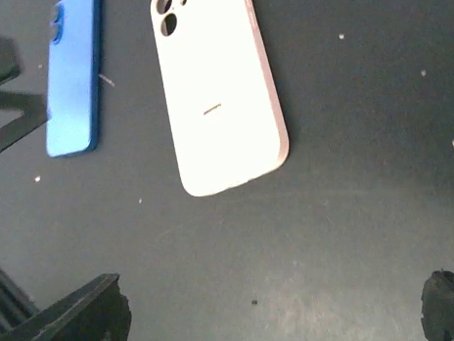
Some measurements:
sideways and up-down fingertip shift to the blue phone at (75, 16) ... left by 173 millimeters, up by 39 millimeters
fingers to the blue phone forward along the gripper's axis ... 280 millimeters
